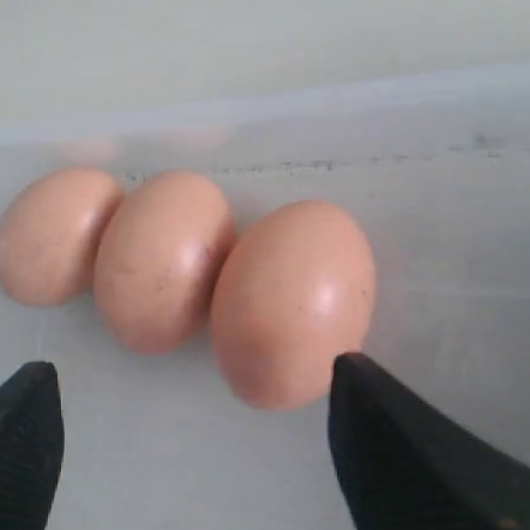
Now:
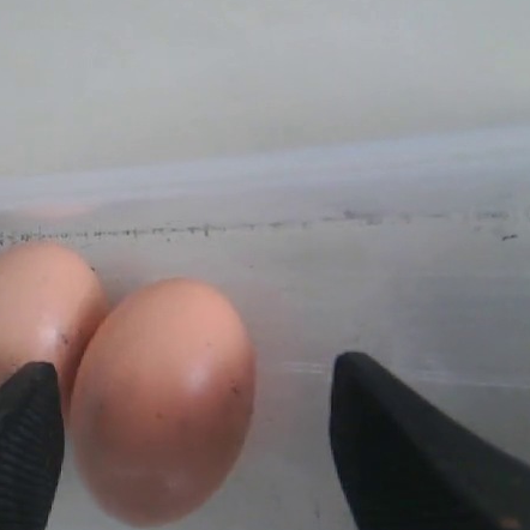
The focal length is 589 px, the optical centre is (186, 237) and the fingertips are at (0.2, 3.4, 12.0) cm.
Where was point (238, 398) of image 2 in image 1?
[365, 300]
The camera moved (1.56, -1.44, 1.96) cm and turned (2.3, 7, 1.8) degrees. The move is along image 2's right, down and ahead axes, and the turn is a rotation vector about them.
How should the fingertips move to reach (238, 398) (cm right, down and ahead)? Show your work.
In image 1: (365, 300)
Lens distortion: small
With the camera's turn undone = (365, 300) rotated by (-2.3, -7, -1.8) degrees = (292, 317)
Shift in y = 317 - 398 = -81 px
Pixels from centre = 317 - 237 = 80 px
Depth = (focal length * move down - pixels from centre * move ahead) / shift = (589 * (-1.44) - 80 * 1.96) / (-81) = (-848.16 - 156.8) / (-81) = -1004.96 / (-81) = 12.4 cm
Right of the camera = (x - centre x) * depth / focal length = (238 - 186) * 12.4 / 589 = 1.1 cm
Down from the camera = (y - centre y) * depth / focal length = (398 - 237) * 12.4 / 589 = 3.4 cm
From the fingertips = (right, down, depth) - fingertips = (1.1, 3.4, 12.4) - (0.2, 3.4, 12.0) = (0.9, 0.0, 0.4) cm
If I closed now, would that point be between the fingertips? yes
